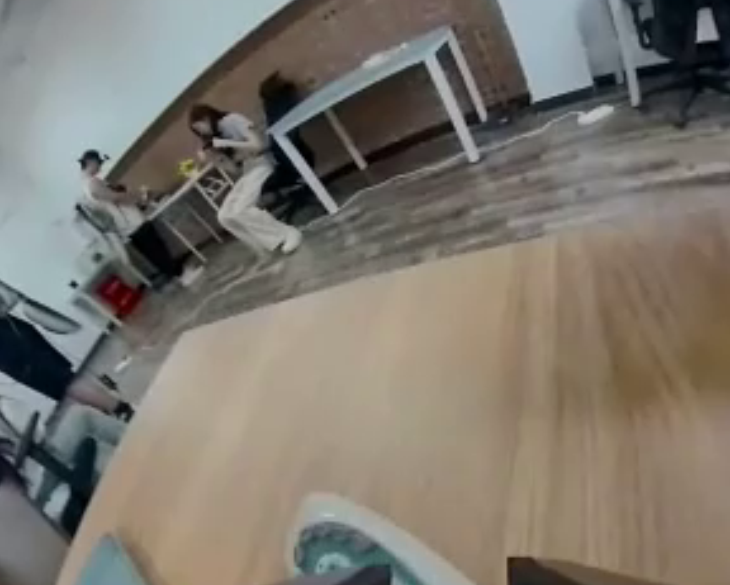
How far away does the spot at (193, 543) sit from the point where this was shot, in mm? about 242 millimeters
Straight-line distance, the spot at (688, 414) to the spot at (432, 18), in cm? about 307.6 centimeters
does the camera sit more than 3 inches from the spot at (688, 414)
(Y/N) Y
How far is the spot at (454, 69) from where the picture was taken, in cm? about 263.1 centimeters
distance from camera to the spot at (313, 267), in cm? about 247.3 centimeters
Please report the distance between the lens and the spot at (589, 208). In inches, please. about 57.8 inches
